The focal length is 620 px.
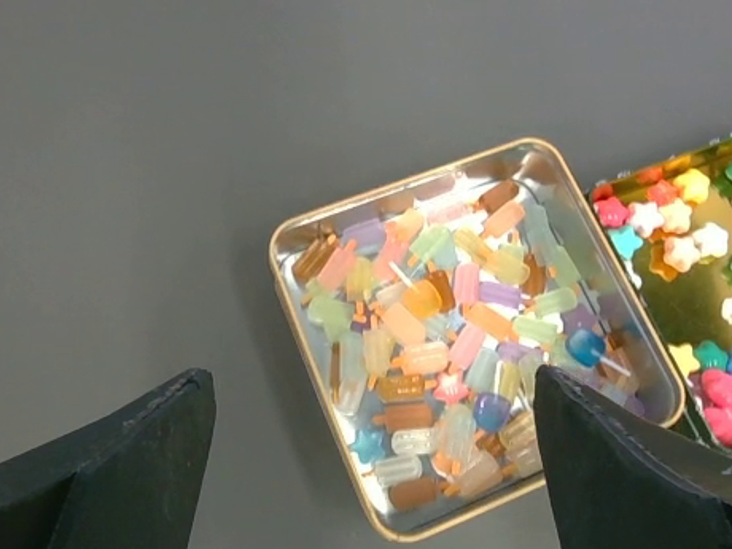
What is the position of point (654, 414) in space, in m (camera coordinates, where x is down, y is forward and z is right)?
(0.083, 0.361, 0.170)

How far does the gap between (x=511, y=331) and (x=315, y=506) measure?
0.160m

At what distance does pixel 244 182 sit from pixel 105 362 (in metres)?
0.144

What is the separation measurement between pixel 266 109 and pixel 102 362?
20.0 centimetres

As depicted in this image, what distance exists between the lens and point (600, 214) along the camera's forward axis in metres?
0.408

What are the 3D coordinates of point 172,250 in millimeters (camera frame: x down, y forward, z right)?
(-15, 398, -123)

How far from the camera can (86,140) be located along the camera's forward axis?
0.418 m

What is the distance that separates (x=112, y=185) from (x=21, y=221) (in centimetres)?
6.0

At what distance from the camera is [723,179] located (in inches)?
16.81

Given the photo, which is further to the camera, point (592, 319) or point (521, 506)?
point (592, 319)

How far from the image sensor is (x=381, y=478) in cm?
35.5

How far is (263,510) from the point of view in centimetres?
35.0

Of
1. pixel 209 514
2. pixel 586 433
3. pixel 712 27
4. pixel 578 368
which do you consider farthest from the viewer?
pixel 712 27

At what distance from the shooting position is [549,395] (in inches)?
5.24

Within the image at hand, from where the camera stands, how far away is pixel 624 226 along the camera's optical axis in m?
0.404

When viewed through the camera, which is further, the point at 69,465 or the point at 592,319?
the point at 592,319

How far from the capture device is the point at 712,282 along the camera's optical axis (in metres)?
0.412

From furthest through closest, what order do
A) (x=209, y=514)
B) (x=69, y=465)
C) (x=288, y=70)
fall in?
(x=288, y=70)
(x=209, y=514)
(x=69, y=465)

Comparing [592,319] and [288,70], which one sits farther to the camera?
[288,70]

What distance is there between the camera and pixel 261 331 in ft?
1.260

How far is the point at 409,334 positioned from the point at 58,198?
243 mm

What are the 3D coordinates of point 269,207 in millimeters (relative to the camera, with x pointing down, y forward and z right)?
(-44, 412, -63)

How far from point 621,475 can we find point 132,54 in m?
0.443
